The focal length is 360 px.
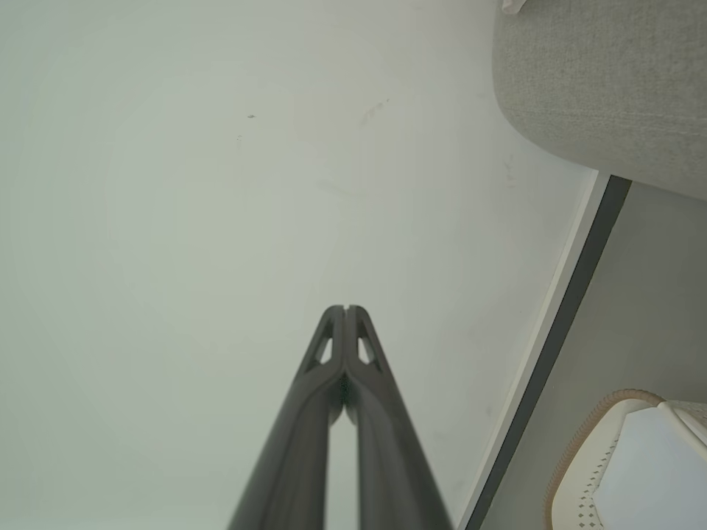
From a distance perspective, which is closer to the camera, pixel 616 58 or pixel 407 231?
pixel 616 58

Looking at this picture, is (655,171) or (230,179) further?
(230,179)

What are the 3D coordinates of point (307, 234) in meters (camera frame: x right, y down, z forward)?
(-0.075, -0.048, 0.572)

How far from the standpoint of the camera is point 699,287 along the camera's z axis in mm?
458

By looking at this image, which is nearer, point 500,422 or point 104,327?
point 104,327

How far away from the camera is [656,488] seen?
38.9 centimetres

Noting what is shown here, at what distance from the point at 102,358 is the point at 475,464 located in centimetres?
81.8

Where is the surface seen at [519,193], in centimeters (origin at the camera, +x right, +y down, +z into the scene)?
(25.8, -11.1, 57.1)

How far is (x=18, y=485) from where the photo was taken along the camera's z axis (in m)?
0.73

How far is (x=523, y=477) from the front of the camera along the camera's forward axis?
763mm

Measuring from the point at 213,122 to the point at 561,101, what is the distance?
424 mm

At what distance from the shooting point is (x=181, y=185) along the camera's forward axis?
531 mm

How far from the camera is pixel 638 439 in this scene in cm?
41.0

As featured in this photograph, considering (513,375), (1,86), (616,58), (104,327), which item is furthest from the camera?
(513,375)

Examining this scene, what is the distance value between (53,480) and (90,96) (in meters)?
0.82

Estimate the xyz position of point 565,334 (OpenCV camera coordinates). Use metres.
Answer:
(0.402, 0.132, 0.673)

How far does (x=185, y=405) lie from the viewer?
685 millimetres

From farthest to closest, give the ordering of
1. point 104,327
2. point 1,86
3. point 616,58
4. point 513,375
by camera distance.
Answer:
1. point 513,375
2. point 104,327
3. point 1,86
4. point 616,58

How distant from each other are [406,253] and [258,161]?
26.8cm

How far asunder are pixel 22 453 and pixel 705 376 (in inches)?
48.01

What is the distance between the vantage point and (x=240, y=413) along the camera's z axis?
2.303 feet

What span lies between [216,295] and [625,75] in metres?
0.58

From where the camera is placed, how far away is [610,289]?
23.79 inches
